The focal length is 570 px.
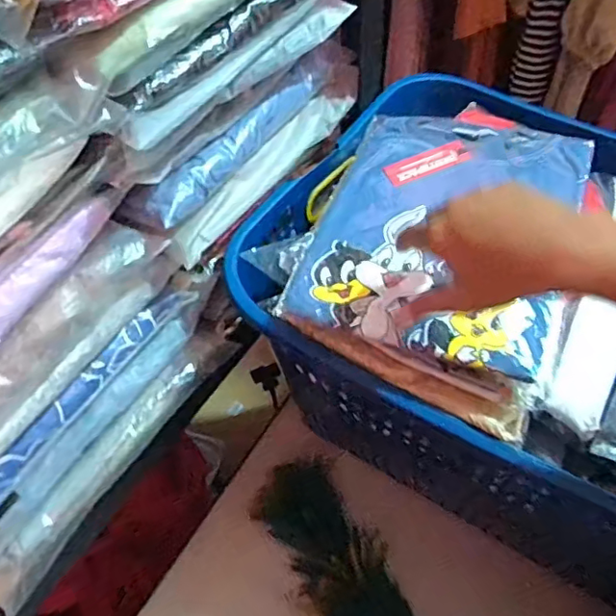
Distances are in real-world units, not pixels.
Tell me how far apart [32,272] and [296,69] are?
32.7 centimetres

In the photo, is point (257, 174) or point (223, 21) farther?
point (257, 174)

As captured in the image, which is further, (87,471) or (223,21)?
(87,471)

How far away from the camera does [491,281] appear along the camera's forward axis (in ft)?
1.13

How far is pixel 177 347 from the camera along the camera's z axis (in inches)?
21.83

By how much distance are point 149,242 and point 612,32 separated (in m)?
0.67

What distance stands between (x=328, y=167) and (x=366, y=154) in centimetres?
4.5

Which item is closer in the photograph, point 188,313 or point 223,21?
point 223,21

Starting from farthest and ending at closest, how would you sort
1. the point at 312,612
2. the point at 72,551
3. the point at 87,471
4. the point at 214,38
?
the point at 72,551 > the point at 312,612 > the point at 87,471 > the point at 214,38

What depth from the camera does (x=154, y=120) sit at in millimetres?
408

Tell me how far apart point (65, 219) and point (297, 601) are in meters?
0.46

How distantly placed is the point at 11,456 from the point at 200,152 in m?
0.29

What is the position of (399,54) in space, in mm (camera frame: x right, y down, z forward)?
(161, -445, 1002)

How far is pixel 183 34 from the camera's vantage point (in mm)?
409

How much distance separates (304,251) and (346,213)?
5.5cm

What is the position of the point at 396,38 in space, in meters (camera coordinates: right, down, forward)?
(0.152, -0.465, 0.983)

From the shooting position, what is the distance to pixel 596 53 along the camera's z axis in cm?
78.5

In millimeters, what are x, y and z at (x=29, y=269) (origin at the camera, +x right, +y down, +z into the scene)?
(-201, -27, 411)

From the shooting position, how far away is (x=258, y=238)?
55.9cm

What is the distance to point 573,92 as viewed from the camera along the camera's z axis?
0.88 metres

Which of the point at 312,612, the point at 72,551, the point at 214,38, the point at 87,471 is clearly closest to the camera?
the point at 214,38

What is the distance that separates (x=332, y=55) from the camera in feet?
2.03

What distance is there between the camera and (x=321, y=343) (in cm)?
48.3
